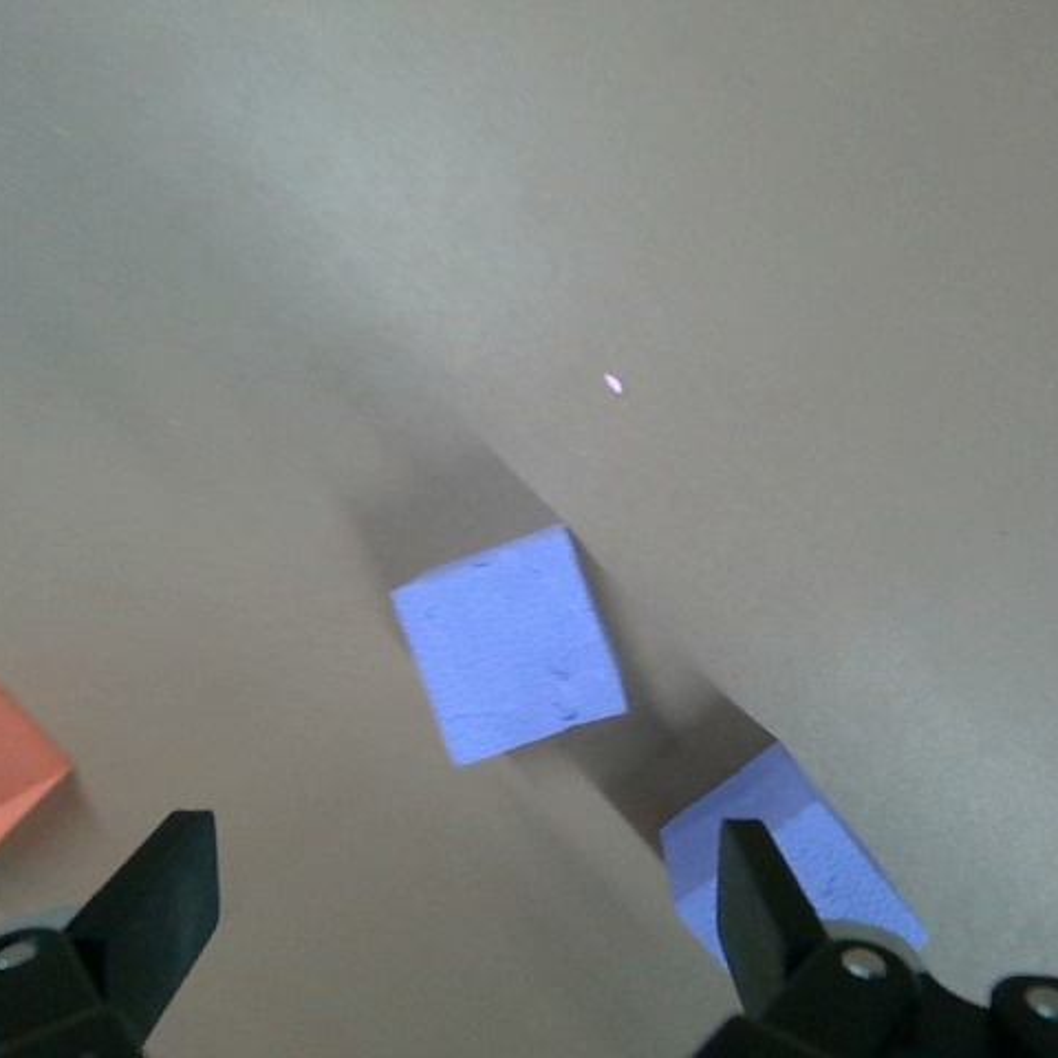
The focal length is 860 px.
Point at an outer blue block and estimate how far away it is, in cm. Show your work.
Pixel: (503, 629)
Endpoints: (477, 556), (541, 737)
Size in pixels = √((541 − 477)² + (737 − 556)²) = 192 px
Real size ≈ 6.1 cm
Depth = focal length × real size ÷ size in pixels = 860 × 6.1 ÷ 192 = 27.3 cm
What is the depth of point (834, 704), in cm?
32.6
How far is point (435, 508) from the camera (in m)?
0.33
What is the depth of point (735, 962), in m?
0.14
